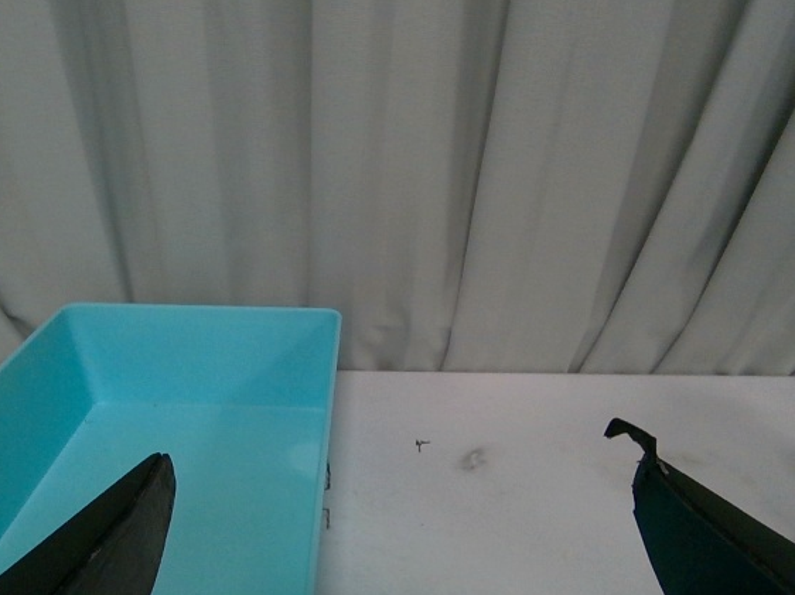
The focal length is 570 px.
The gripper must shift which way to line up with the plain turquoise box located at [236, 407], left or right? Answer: Left, judging by the image.
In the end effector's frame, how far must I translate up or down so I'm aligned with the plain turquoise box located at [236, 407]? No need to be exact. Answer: It's 24 cm down in the gripper's frame.
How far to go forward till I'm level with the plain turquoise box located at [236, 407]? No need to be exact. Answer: 34 cm forward.
